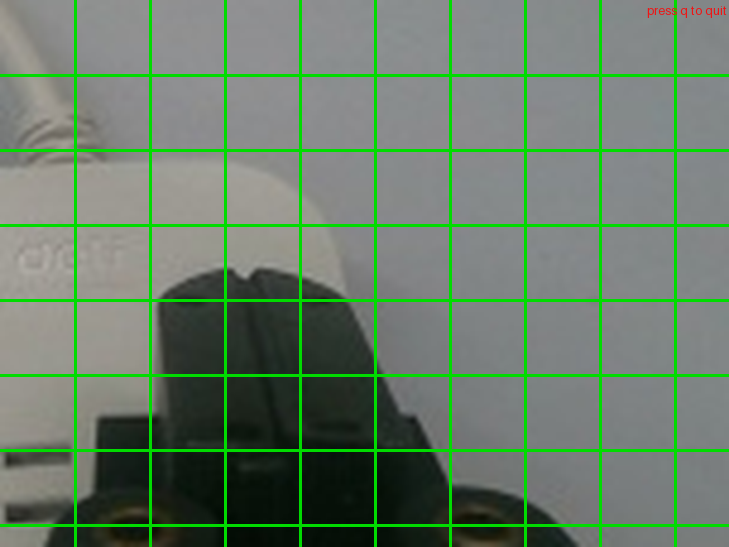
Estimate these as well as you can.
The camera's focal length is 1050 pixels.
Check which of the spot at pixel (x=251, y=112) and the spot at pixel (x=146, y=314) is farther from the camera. The spot at pixel (x=251, y=112)
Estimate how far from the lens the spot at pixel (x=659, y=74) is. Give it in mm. Approx. 204 mm
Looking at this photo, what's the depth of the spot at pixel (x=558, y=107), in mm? Approx. 195 mm
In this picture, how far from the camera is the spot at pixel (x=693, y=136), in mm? Approx. 198 mm
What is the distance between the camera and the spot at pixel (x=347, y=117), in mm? Approx. 183 mm
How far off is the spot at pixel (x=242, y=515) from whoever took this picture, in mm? Approx. 74 mm
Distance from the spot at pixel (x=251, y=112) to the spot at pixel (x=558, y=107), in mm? Approx. 55 mm
